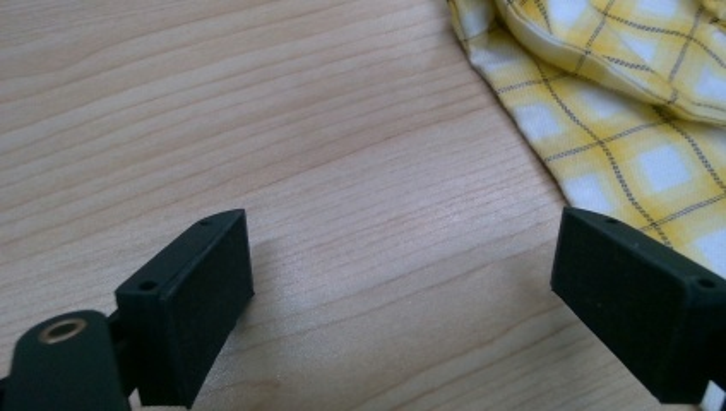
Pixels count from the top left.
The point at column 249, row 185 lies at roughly 11.4 cm from the camera.
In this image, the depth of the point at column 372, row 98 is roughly 12.8 cm.
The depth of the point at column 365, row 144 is 12.1 cm.
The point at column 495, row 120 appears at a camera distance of 12.6 cm.
